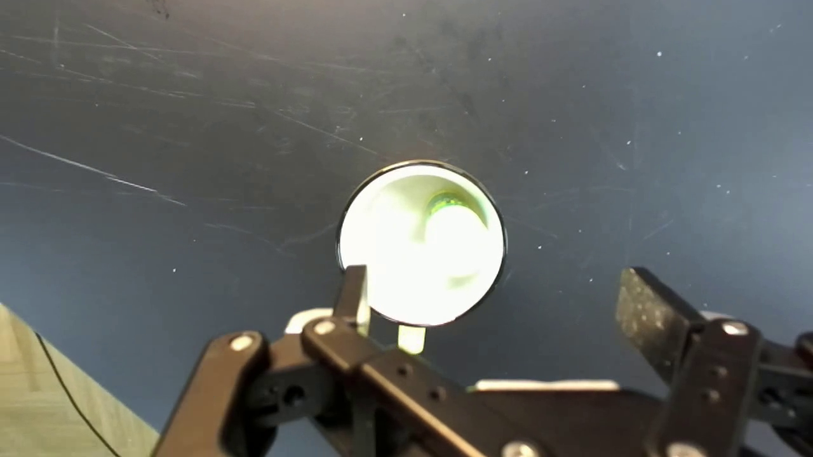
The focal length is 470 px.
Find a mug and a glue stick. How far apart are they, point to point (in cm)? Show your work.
Mug: at (389, 209), depth ~ 29.9 cm
Glue stick: at (459, 236), depth ~ 24.0 cm
Difference across the image ~ 4.2 cm
Depth difference = 29.9 - 24.0 = 5.9 cm
Straight-line distance = sqrt(difference across the image**2 + depth difference**2) = sqrt(4.2**2 + 5.9**2) = 7.2 cm
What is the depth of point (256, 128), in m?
0.339
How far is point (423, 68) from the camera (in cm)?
32.3
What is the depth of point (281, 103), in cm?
33.4
